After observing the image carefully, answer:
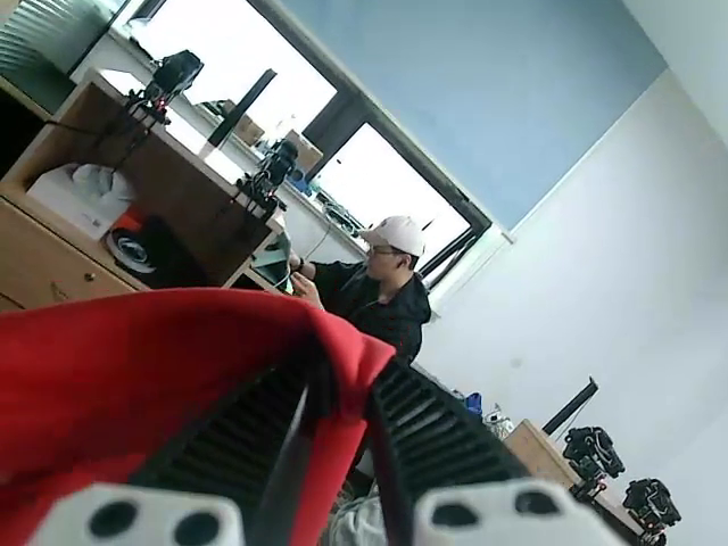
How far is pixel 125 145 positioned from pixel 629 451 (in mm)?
3032

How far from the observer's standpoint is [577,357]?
9.424 feet

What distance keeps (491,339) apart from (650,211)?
105.5 centimetres

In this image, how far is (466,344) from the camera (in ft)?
9.188

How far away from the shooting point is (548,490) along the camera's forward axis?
78 millimetres

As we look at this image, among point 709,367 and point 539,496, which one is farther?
point 709,367

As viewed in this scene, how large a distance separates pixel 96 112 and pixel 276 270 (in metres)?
0.807

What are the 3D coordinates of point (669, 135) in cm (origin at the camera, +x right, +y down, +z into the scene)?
(147.0, -68.5, 256.5)

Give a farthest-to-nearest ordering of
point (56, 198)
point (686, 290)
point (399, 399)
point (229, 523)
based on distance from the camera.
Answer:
point (686, 290) > point (56, 198) > point (399, 399) > point (229, 523)

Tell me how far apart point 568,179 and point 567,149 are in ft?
0.565

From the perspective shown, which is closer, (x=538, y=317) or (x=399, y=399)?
(x=399, y=399)

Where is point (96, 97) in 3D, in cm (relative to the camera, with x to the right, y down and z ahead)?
(-72.5, -45.9, 134.2)

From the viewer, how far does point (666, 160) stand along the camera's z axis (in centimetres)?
260.5

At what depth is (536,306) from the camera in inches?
109.40

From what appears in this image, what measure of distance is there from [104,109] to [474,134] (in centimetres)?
158.4

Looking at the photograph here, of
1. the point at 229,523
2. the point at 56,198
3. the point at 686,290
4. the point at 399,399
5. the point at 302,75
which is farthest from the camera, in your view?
the point at 686,290

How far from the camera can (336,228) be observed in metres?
2.581

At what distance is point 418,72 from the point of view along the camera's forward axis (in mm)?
2269

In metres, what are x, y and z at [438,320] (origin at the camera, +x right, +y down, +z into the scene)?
(0.343, 0.250, 2.735)

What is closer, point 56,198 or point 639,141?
point 56,198

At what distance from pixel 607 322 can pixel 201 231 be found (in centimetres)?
224.9

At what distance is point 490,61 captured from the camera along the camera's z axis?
7.511 feet

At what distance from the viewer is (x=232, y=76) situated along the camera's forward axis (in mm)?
2292
